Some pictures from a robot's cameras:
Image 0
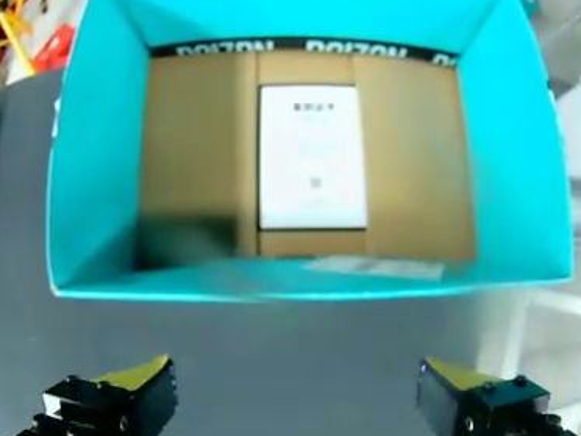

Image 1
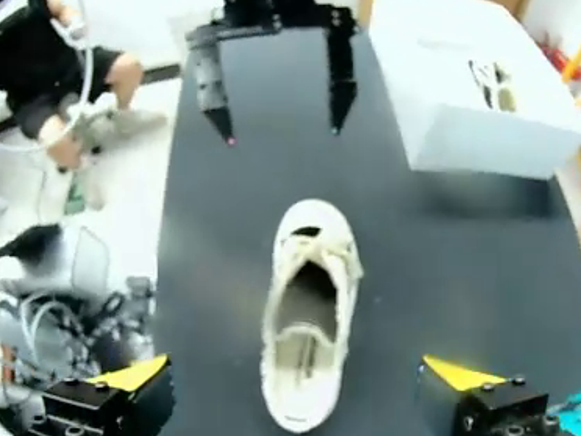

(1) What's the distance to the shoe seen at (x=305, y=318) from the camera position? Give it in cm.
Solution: about 31.8 cm
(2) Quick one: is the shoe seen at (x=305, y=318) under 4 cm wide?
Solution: nope
